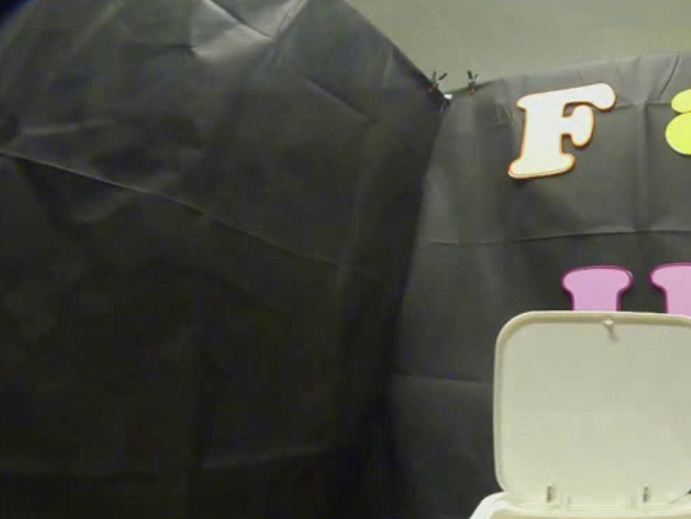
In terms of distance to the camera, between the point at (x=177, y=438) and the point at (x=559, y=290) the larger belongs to the point at (x=559, y=290).
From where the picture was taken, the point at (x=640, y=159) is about 31.4 inches away.
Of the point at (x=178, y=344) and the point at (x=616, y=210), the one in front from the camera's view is the point at (x=178, y=344).
